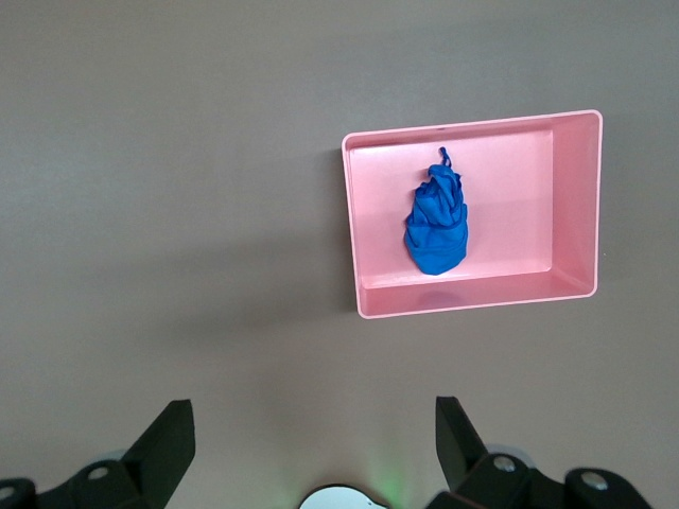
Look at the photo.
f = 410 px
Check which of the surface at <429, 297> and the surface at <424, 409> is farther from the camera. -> The surface at <424, 409>.
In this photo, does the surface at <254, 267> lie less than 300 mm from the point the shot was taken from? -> No.
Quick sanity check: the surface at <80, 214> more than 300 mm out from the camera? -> Yes.
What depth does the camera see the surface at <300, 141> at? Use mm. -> 593 mm.
